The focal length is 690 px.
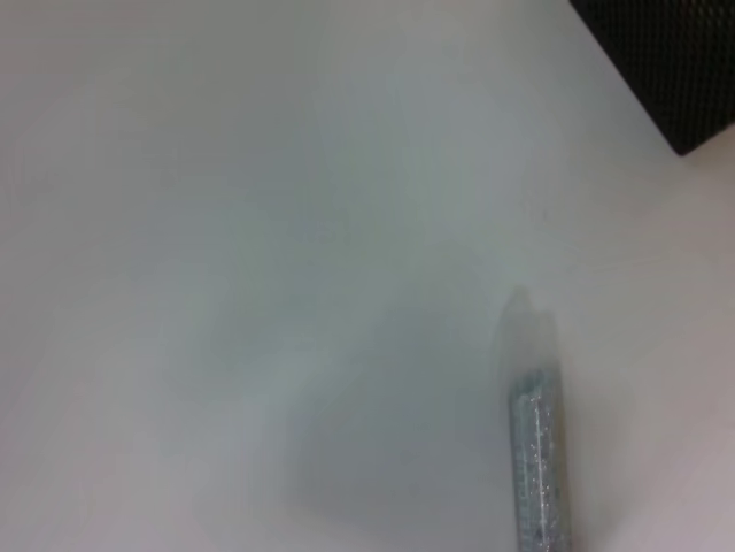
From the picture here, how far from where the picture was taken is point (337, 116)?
206 millimetres

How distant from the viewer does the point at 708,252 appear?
0.197m

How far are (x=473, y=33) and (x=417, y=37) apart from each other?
0.017m

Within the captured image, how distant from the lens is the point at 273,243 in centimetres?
20.2

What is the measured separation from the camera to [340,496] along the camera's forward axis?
19.3 cm

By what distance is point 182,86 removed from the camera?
20.8 cm

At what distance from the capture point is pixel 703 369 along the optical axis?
194mm

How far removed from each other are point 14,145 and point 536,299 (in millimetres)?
160

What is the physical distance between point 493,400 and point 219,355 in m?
0.078

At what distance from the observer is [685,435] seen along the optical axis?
0.191 meters

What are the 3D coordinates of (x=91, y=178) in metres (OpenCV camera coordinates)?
(-0.083, -0.029, 0.206)

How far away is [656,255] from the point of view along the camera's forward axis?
198 mm

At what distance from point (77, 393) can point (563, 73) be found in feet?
0.549

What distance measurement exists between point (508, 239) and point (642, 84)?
0.185ft

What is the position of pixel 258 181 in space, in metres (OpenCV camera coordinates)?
(-0.034, -0.028, 0.204)

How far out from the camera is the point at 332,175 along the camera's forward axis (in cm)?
20.4

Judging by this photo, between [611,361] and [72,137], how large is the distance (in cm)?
16.9

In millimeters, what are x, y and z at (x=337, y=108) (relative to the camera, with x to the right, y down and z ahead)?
(-11, -50, 206)
